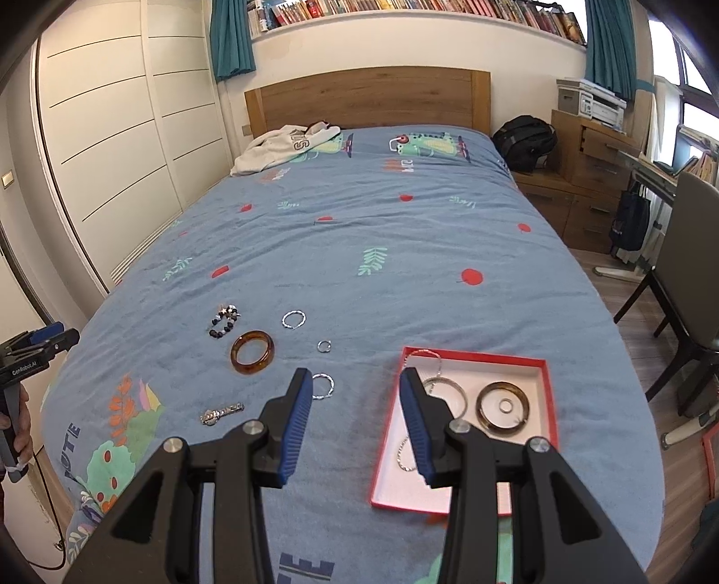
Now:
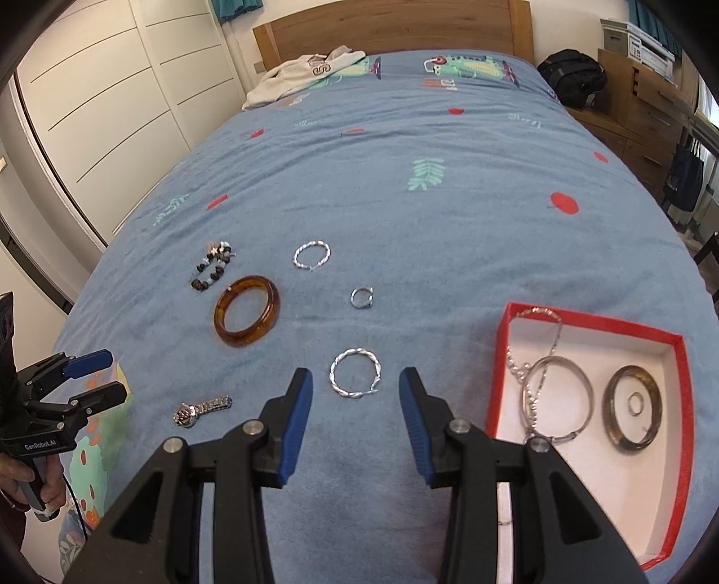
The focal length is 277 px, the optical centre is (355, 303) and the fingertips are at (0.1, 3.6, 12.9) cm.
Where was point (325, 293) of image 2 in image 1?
[301, 343]
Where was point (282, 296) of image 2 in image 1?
[275, 344]
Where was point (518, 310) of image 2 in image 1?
[410, 351]
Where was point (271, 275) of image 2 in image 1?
[268, 331]
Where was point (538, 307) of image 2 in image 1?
[422, 349]
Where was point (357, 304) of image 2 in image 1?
[321, 350]
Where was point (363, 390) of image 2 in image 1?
[324, 395]
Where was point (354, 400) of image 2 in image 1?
[318, 400]
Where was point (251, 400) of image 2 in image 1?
[257, 405]
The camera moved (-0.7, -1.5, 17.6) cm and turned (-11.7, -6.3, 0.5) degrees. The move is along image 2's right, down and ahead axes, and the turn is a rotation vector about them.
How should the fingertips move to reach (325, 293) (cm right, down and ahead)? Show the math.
Same point in image 1: (301, 343)
Lens distortion: small
Corrected for the turn = (301, 343) rotated by (11.7, 6.3, -0.5) degrees = (333, 286)
Disparity in x = 333 - 325 = 8 px, too small to triangulate
Depth by eye ≈ 25.7 cm
Right of the camera = (x - centre x) * depth / focal length = (325 - 355) * 25.7 / 277 = -2.8 cm
Down from the camera = (y - centre y) * depth / focal length = (293 - 303) * 25.7 / 277 = -0.9 cm
Offset = (right, down, depth) - fingertips = (-2.8, -0.9, 25.7) - (0.1, 3.6, 12.9) = (-2.9, -4.5, 12.8) cm
If I closed now, would that point be between the fingertips? no
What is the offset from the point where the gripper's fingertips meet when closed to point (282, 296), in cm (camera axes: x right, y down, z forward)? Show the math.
Same point in image 1: (275, 344)
Lens distortion: too large to triangulate
Depth by eye ≈ 26.5 cm
Right of the camera = (x - centre x) * depth / focal length = (282 - 355) * 26.5 / 277 = -7.0 cm
Down from the camera = (y - centre y) * depth / focal length = (296 - 303) * 26.5 / 277 = -0.7 cm
Offset = (right, down, depth) - fingertips = (-7.0, -0.7, 26.5) - (0.1, 3.6, 12.9) = (-7.1, -4.3, 13.6) cm
If I closed now, would that point be between the fingertips? no
